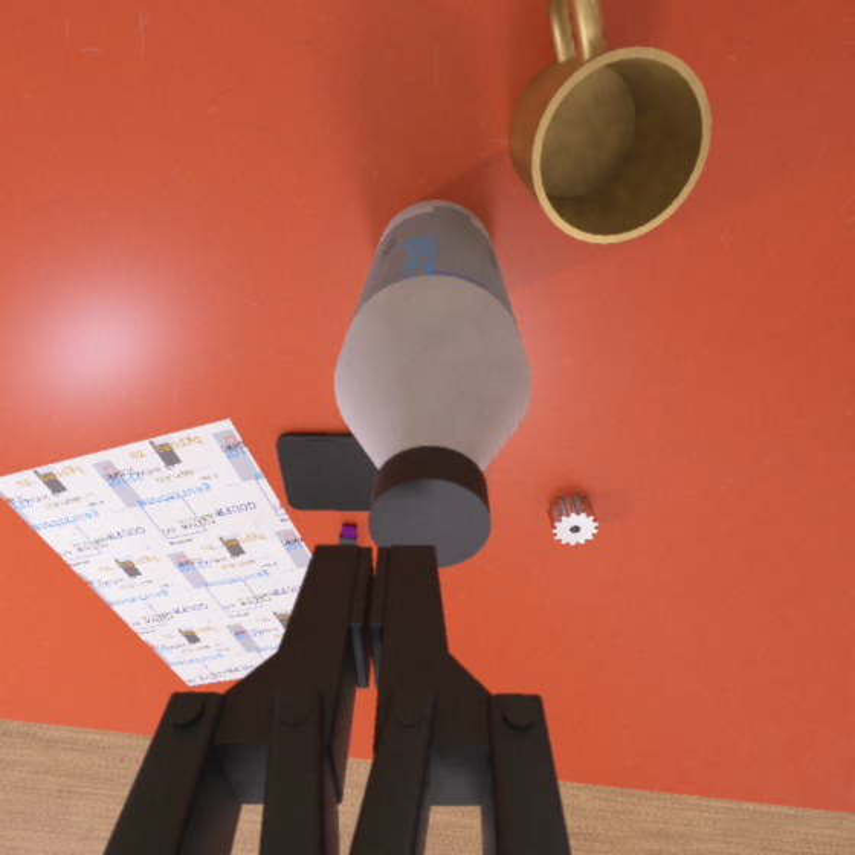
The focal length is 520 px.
the bottle lateral offset from jaws:
11 millimetres right.
approach-axis distance from the fingertips to the mug:
228 millimetres.
fingertips nearer the plug or the sheet of paper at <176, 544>:
The plug.
the mug offset from gripper (L/R):
99 millimetres right.
the spot at <703, 455> vs the spot at <696, 107> closer to fingers:
The spot at <696, 107>.
